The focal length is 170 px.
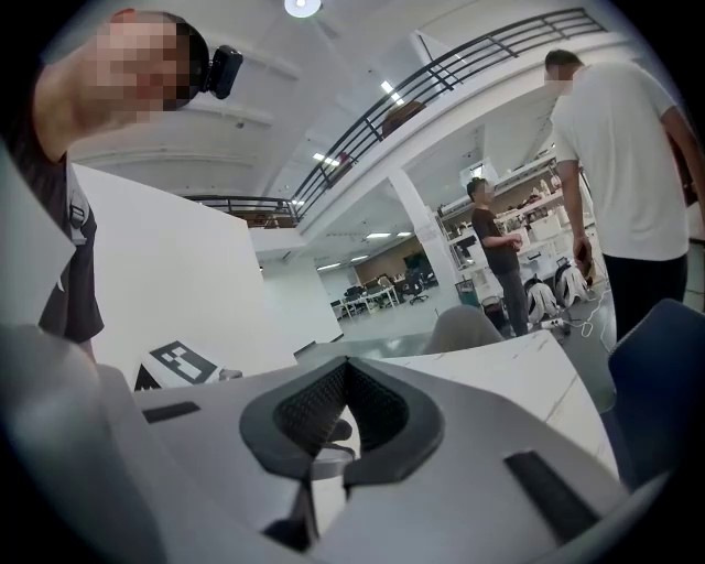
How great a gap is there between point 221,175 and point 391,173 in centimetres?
538.8

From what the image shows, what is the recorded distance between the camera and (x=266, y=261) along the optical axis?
416.3 cm

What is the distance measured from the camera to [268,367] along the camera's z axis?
1.061 m

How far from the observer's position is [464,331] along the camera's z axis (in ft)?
2.504

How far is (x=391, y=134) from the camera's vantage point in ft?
6.009

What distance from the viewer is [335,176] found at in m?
2.973

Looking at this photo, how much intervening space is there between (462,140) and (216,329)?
3960mm

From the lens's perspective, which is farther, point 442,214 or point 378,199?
point 378,199

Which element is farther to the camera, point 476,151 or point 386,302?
point 386,302

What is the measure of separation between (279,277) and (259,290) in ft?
10.720

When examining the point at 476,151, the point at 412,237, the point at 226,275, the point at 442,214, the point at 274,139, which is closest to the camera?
the point at 226,275

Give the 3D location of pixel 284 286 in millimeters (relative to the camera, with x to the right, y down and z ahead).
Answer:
(-1803, 207, 4309)

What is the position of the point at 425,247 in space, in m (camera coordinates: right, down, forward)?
(0.974, -0.421, 2.063)

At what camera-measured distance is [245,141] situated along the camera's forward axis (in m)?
3.277

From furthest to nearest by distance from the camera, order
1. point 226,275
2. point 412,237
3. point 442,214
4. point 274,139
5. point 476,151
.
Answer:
1. point 412,237
2. point 274,139
3. point 476,151
4. point 442,214
5. point 226,275

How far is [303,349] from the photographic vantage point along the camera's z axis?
4.061m

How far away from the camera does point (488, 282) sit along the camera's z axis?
78.51 inches

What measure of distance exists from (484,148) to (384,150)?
6.181ft

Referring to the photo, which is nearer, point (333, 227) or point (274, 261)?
point (333, 227)

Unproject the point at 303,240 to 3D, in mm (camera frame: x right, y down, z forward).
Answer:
(-1102, -885, 3680)

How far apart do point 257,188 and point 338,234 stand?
348.9 centimetres

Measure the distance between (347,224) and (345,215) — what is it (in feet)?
3.041

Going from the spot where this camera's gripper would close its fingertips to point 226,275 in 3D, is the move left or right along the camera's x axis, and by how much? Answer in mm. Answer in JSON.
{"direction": "left", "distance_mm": 940}

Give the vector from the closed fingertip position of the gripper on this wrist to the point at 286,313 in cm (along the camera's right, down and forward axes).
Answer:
(-167.5, 83.5, 402.2)

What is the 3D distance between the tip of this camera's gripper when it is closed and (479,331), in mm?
894

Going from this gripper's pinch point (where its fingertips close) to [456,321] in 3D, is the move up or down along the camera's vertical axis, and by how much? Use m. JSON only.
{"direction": "down", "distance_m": 0.172}

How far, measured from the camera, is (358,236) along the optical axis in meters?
4.799
